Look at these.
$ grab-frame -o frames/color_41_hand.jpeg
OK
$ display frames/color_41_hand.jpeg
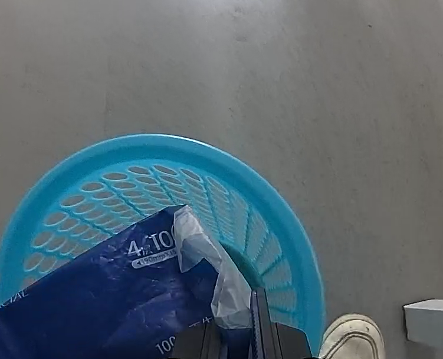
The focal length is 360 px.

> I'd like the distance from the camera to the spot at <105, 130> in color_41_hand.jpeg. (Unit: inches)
That's 22.7 inches.
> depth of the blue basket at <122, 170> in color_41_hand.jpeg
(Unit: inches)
11.5 inches, roughly.
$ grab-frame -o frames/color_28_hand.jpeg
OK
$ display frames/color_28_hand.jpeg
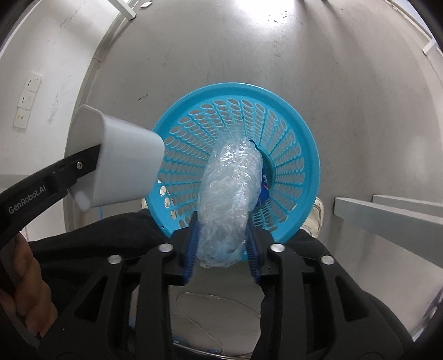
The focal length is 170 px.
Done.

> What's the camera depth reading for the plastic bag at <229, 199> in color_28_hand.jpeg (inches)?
Somewhere near 4.5 inches.
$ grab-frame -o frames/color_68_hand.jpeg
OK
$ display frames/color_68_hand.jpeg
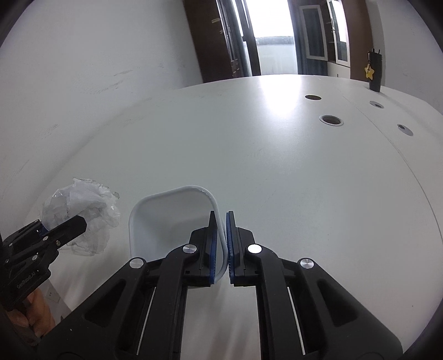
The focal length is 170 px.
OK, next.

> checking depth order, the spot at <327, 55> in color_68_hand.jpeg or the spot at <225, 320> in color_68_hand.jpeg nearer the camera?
That's the spot at <225, 320> in color_68_hand.jpeg.
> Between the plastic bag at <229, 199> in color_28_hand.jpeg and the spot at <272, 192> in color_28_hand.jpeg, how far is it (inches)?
They're about 12.5 inches apart.
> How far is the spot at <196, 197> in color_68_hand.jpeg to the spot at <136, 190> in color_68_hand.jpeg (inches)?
Roughly 8.9 inches.
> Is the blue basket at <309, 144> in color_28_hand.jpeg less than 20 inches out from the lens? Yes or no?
yes
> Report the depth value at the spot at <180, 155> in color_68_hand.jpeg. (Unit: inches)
It's about 13.7 inches away.
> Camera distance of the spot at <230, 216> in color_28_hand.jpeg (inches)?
Its depth is about 4.2 inches.
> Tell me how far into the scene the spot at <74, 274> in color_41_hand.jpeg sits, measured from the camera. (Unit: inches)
The spot at <74, 274> in color_41_hand.jpeg sits about 4.9 inches away.
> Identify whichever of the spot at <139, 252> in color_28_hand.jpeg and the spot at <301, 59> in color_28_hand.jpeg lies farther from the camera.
The spot at <301, 59> in color_28_hand.jpeg is the more distant one.
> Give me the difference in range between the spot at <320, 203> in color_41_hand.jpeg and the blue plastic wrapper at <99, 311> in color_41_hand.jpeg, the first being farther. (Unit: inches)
About 14.9 inches further away.
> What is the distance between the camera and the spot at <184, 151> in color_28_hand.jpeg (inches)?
The spot at <184, 151> in color_28_hand.jpeg sits about 13.4 inches away.
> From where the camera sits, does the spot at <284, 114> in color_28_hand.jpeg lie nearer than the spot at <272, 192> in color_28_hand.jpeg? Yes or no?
yes
